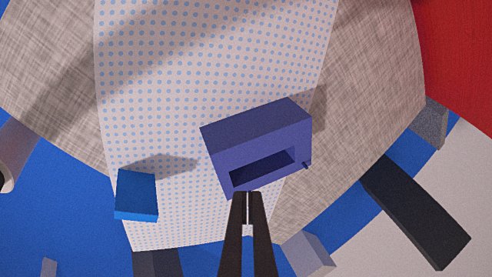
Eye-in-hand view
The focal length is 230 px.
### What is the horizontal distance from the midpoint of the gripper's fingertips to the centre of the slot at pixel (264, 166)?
15 cm

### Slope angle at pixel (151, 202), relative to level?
90°

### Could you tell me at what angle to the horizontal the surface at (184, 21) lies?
0°

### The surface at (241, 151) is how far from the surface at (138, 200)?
17 cm

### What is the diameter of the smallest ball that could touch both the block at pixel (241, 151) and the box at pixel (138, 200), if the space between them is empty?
10 cm

